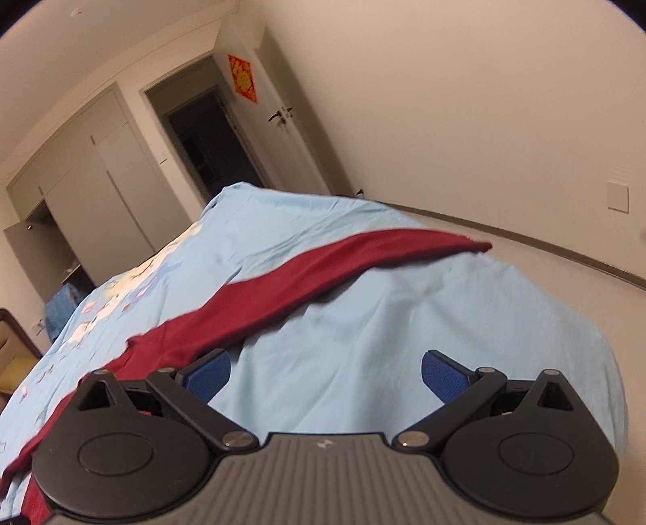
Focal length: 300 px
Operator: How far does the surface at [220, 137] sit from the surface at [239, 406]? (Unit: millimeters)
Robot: 4331 millimeters
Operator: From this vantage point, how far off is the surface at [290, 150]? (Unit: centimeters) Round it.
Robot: 221 centimeters
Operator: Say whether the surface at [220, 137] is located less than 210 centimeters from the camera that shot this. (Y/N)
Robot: N
